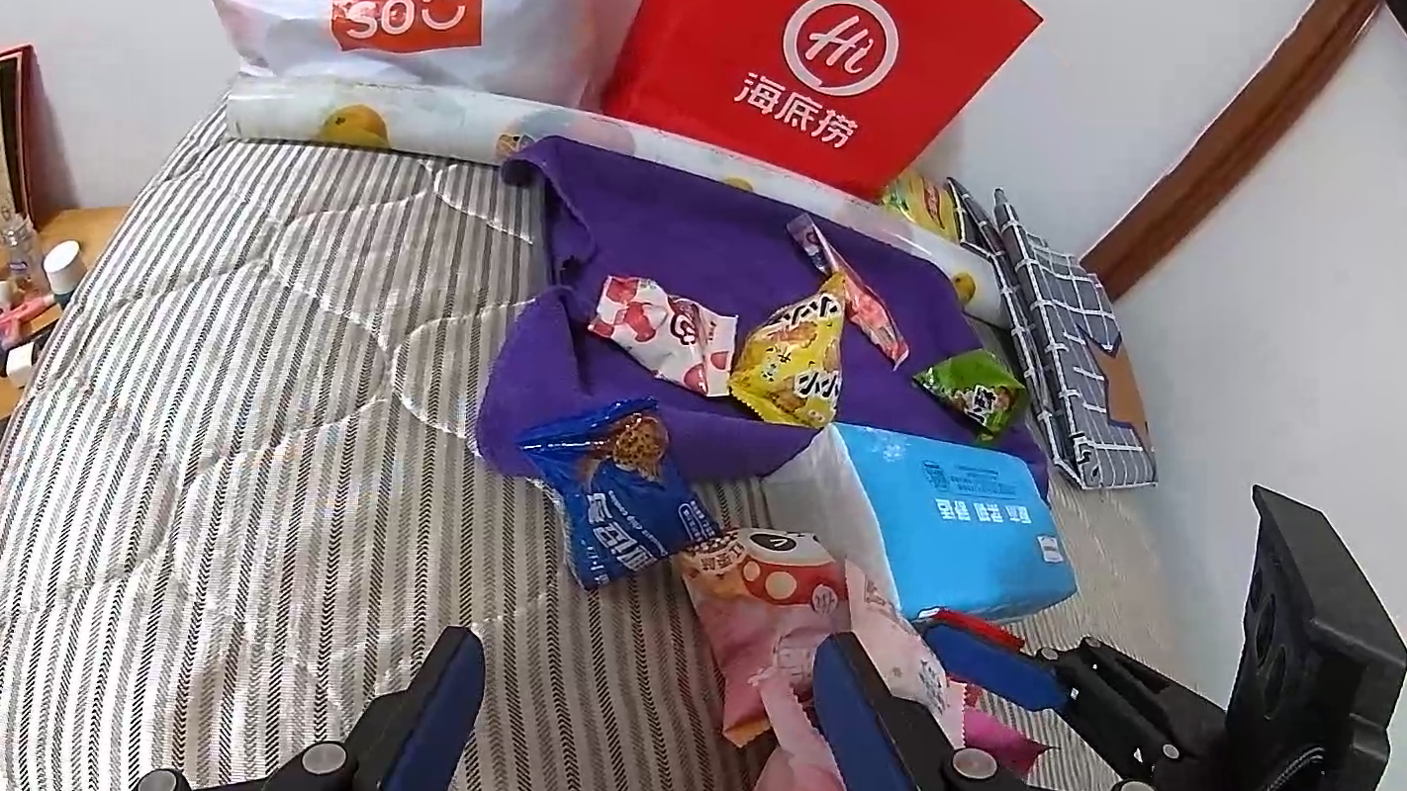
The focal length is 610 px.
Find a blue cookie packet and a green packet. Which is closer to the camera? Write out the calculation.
Blue cookie packet: pixel (634, 513), depth: about 21.0 cm
Green packet: pixel (975, 385), depth: about 34.8 cm
Compare the depths: 21.0 < 34.8
Answer: blue cookie packet
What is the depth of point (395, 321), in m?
0.25
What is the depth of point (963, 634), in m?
0.19
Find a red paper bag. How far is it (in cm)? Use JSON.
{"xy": [810, 27], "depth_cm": 31.4}
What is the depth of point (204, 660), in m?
0.15
